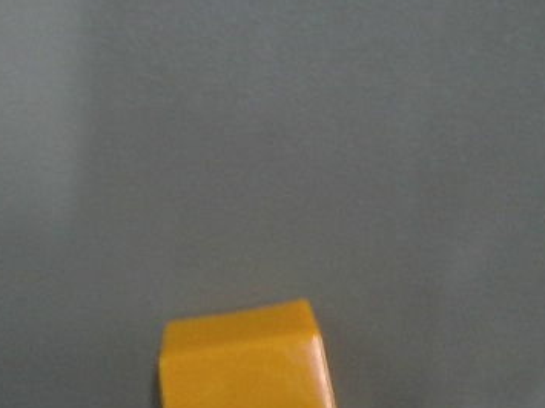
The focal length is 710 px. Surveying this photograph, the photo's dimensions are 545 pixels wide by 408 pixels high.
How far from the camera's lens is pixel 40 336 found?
15.3 cm

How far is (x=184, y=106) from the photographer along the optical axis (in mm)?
145

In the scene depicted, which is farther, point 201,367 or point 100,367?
point 100,367

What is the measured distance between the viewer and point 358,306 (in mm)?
157

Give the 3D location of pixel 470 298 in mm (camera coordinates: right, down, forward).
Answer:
(43, 20, 159)

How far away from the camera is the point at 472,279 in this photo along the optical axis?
15.8cm

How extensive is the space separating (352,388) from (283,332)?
0.115 feet

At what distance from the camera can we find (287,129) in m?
0.15

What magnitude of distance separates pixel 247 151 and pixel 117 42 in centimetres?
3.5

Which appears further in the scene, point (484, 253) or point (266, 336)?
point (484, 253)

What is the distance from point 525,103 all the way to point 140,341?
0.10m

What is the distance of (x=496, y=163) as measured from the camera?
15.3cm

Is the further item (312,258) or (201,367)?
(312,258)

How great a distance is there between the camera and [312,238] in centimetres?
15.3

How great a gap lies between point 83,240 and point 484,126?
88 mm

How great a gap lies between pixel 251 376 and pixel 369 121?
0.06m

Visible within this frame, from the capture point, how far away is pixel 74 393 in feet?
0.51

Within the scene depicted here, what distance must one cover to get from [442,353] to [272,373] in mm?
48

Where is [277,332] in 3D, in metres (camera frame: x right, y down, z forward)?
(0.001, 0.024, 0.135)

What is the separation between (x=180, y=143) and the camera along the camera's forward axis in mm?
147

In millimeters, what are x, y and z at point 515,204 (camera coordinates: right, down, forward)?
(52, 0, 155)
